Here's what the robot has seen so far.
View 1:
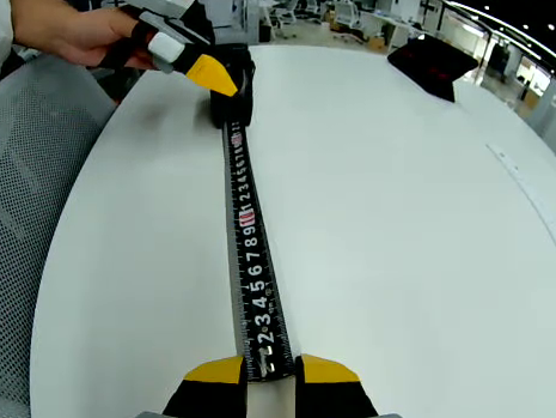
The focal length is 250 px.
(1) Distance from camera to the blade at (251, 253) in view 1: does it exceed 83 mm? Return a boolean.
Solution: true
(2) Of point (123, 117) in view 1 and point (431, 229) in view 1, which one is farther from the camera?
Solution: point (123, 117) in view 1
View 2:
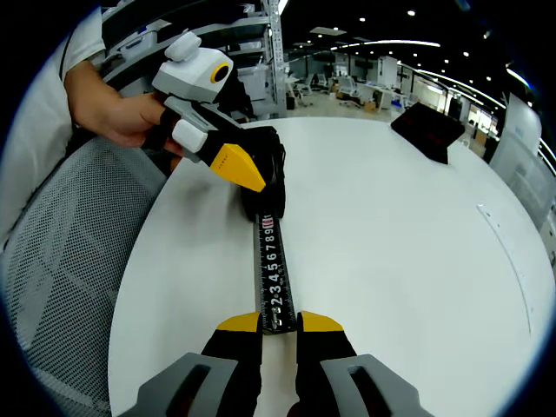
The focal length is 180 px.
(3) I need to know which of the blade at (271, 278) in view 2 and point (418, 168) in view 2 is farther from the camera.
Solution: point (418, 168) in view 2
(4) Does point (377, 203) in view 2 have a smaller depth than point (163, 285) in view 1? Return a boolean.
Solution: false
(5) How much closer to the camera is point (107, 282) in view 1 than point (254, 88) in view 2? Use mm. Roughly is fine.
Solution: 874 mm
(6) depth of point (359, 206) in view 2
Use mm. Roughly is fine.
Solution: 206 mm
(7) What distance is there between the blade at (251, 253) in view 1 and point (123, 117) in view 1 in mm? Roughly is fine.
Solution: 299 mm
